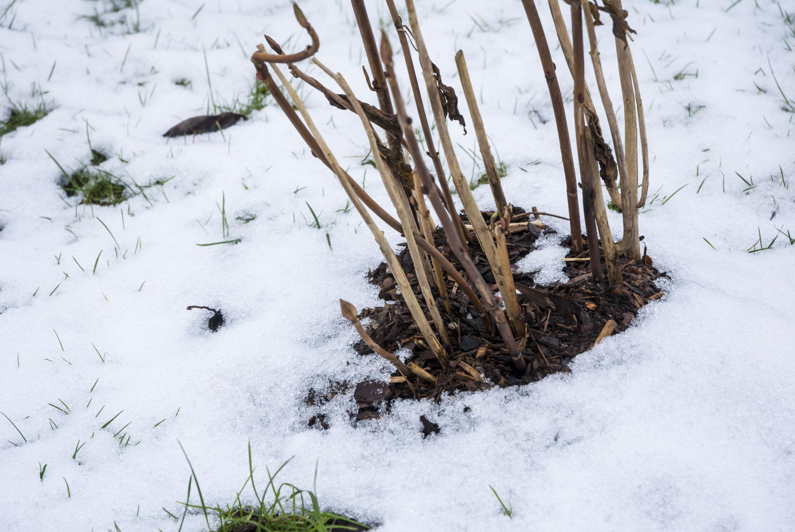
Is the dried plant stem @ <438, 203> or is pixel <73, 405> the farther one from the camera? pixel <73, 405>
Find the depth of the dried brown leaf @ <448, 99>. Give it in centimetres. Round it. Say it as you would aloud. sixty-two centimetres
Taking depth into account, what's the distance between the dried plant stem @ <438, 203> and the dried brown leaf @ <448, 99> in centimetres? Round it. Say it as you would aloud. thirteen centimetres
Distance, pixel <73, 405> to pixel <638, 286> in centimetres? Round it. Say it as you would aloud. sixty-five centimetres
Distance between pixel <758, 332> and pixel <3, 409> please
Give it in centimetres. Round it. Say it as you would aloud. eighty-three centimetres
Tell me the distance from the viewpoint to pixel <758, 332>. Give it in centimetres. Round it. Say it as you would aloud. seventy-one centimetres
